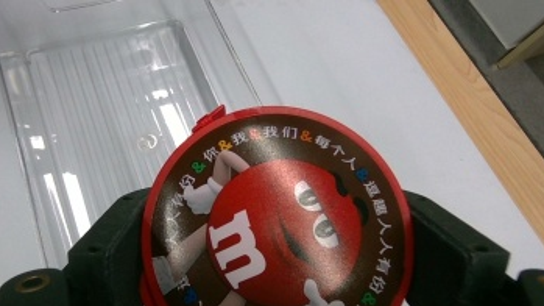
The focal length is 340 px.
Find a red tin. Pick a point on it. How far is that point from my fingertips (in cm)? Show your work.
Where the fingertips would meet: at (267, 206), depth ~ 11.2 cm
Red tin: at (273, 241), depth ~ 8.1 cm
Ahead = object depth - fingertip depth = 8.1 - 11.2 = -3.1 cm
Right of the fingertips ~ -0.1 cm
Down from the fingertips ~ 0.6 cm
Distance = sqrt(ahead**2 + right**2 + down**2) = sqrt((-3.1)**2 + (-0.1)**2 + 0.6**2) = 3.2 cm
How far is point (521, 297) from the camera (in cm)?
6.0
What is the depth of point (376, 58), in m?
0.369
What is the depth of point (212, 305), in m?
0.080
